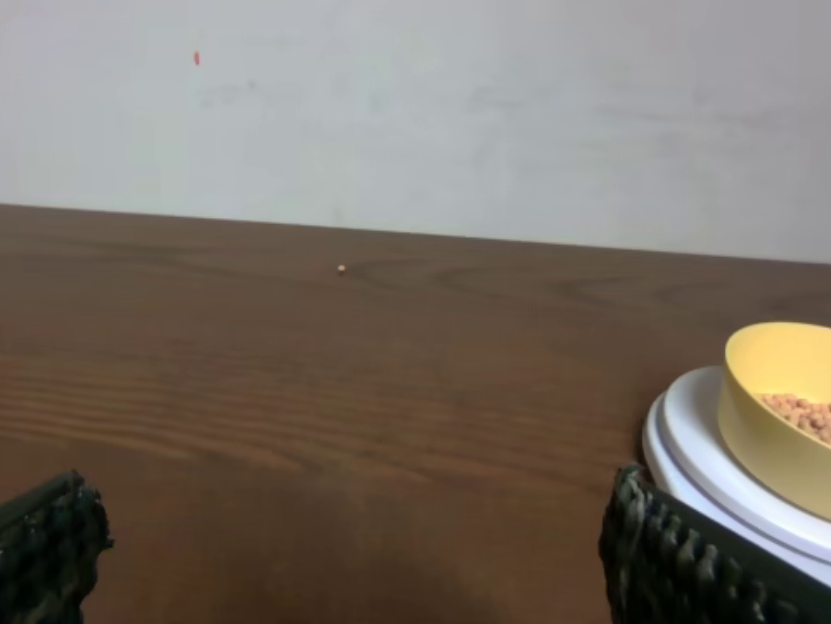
the bowl @ 819,420 L-R distance from jaws	right 24.4 cm
fingertips to the single stray bean @ 341,269	44.0 cm
jaw tips to the bowl @ 819,420 forward along the tool axis	17.0 cm
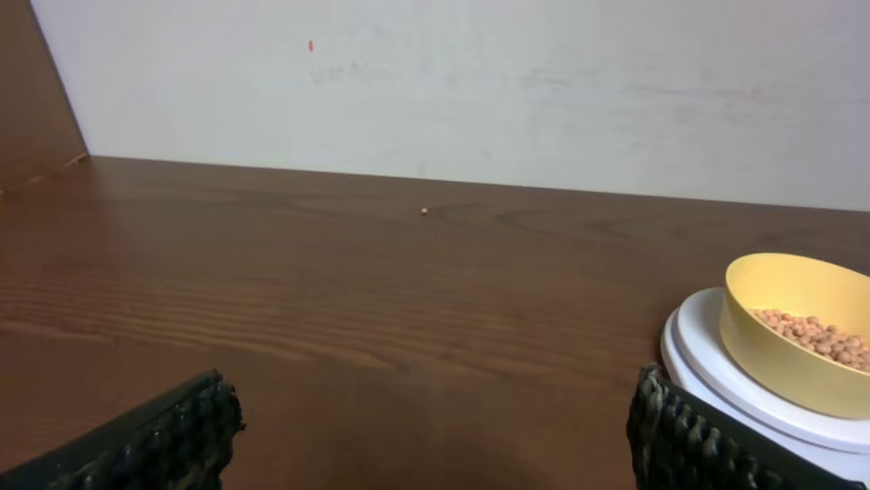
the single stray bean @ 424,211 L-R distance from jaws	left 1.7 cm
jaw tips to the single stray bean @ 424,211 forward along the tool axis	42.2 cm
